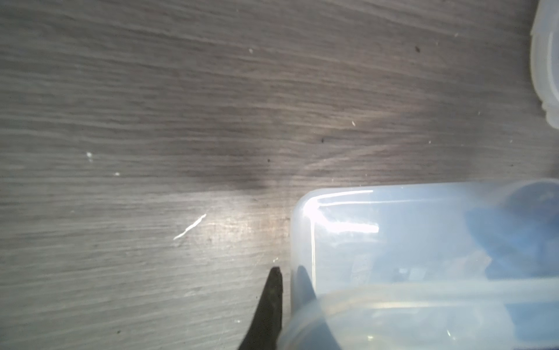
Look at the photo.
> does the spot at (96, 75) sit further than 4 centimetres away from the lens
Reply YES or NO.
YES.
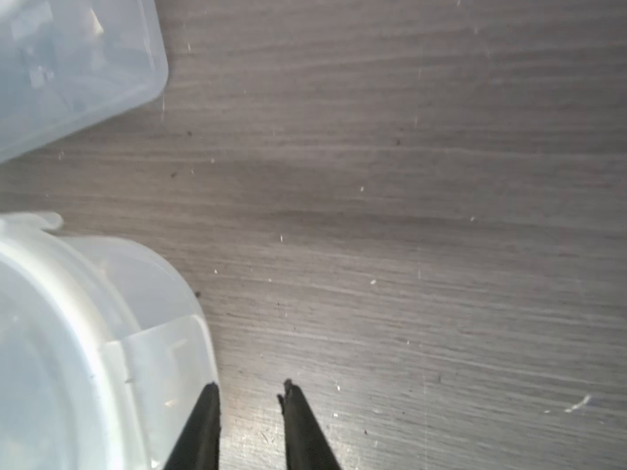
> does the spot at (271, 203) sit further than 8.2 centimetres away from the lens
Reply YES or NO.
YES.
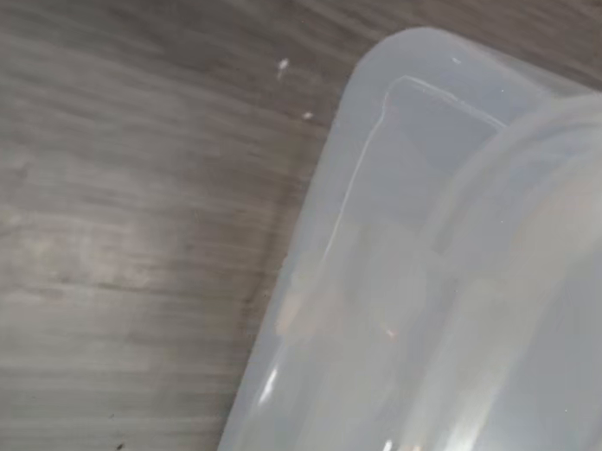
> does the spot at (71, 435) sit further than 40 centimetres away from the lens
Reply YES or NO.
NO.
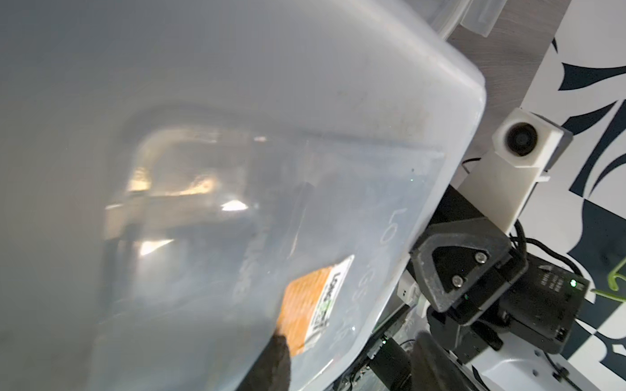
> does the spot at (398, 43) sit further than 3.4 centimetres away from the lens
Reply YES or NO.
YES.
